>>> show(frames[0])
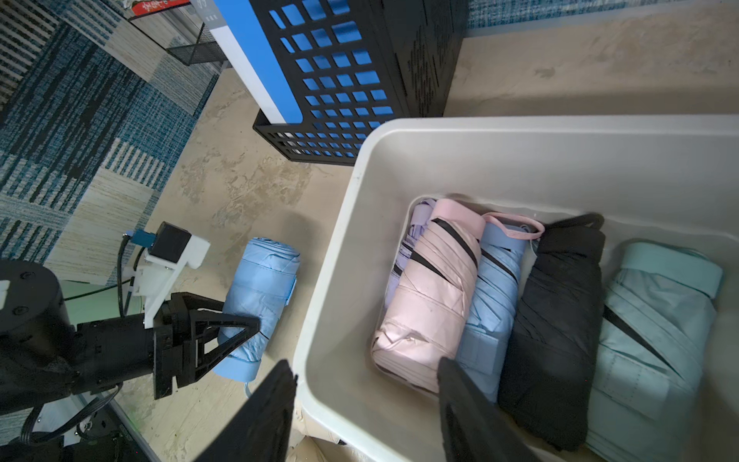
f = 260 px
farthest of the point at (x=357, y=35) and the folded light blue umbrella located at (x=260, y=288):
The folded light blue umbrella located at (x=260, y=288).
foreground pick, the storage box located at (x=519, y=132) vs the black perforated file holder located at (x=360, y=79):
The storage box.
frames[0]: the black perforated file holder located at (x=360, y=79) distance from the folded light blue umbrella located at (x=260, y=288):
243 millimeters.
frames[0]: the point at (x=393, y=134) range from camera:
213 millimeters.
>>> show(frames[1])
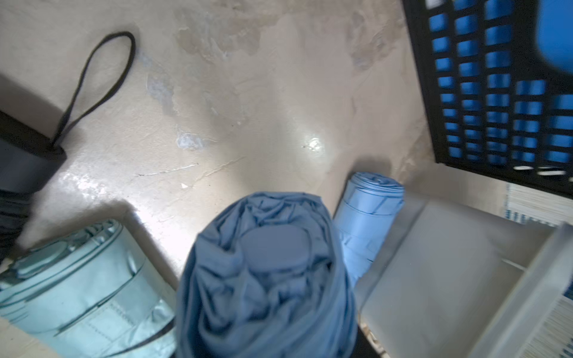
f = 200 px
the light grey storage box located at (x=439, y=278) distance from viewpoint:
210 millimeters.
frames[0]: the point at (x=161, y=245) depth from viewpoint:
254 millimeters.
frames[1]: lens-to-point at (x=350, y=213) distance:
222 millimeters.
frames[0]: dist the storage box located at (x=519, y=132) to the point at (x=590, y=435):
214 millimeters.
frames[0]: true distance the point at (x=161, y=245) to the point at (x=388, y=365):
239 millimeters.
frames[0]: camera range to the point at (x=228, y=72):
671 millimeters.
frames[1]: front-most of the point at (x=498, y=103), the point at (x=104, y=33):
The point at (x=104, y=33).
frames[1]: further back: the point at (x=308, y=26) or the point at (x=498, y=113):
The point at (x=498, y=113).
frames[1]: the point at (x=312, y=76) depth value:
181 millimeters.
